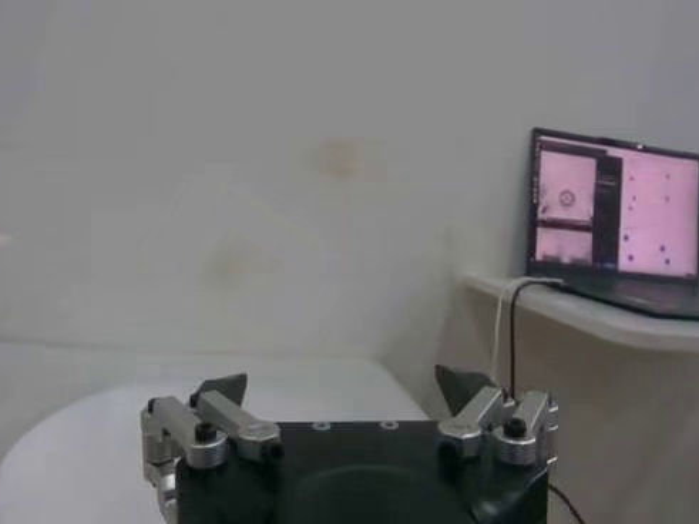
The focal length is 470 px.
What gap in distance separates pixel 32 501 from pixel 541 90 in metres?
0.862

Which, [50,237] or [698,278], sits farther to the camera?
[698,278]

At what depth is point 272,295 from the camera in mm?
728

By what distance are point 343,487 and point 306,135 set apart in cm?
63.8

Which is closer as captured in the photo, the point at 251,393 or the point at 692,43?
the point at 251,393

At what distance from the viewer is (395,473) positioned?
0.139 metres

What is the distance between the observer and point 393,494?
129mm

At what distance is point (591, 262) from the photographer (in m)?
0.815

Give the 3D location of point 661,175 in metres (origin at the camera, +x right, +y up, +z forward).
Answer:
(0.554, 0.153, 0.869)

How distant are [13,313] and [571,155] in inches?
35.71

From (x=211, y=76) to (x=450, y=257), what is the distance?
466 millimetres

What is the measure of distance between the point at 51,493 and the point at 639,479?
1005 mm

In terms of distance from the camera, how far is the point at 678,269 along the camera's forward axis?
0.865 meters

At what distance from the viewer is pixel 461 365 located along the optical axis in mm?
826

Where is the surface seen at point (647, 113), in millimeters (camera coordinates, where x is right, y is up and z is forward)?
(527, 264, 866)

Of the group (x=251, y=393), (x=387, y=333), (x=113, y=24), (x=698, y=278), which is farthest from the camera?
(x=698, y=278)

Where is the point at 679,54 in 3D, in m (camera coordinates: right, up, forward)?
(0.586, 0.368, 0.871)

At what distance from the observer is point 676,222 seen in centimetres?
87.2

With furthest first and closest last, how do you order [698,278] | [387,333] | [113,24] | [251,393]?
[698,278], [387,333], [113,24], [251,393]

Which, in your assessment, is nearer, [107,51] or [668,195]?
[107,51]

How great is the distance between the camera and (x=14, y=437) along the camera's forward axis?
412 mm

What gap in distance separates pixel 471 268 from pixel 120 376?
1.849ft

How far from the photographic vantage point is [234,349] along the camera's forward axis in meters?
0.719
